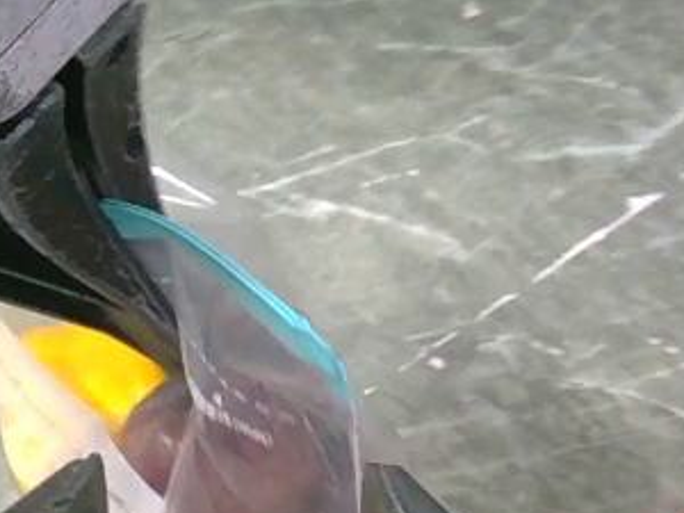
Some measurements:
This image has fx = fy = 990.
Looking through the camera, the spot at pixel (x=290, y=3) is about 69.2 centimeters away.
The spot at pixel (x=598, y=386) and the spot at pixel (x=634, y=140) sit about 17.0 centimeters from each other.
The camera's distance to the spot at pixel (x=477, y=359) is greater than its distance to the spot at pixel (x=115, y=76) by 34.9 centimeters.
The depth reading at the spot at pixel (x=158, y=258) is 24.7 centimeters.
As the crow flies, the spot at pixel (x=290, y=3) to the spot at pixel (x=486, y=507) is 36.7 centimeters.
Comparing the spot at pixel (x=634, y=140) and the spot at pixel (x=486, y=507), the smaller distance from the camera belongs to the spot at pixel (x=486, y=507).
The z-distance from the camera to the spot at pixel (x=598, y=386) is 55.1 centimeters.
